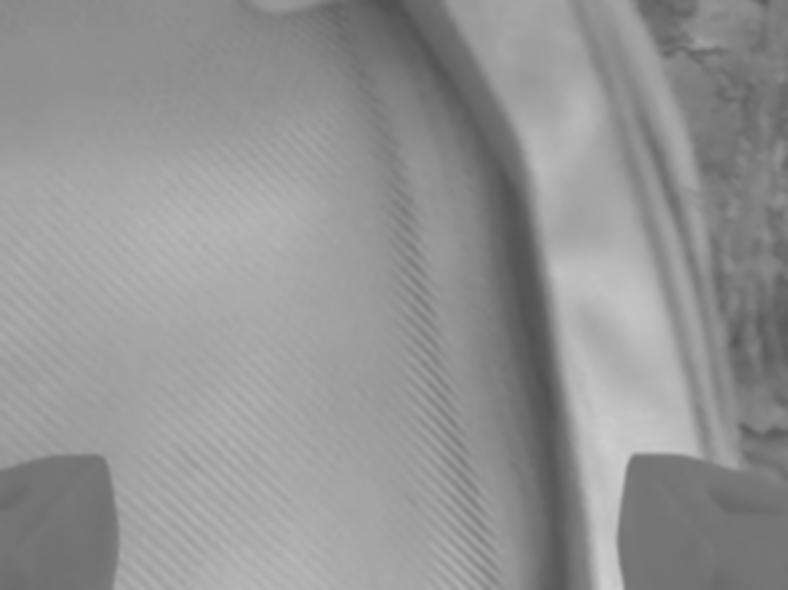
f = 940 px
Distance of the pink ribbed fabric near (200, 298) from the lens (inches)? about 7.2 inches
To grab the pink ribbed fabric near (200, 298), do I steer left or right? left
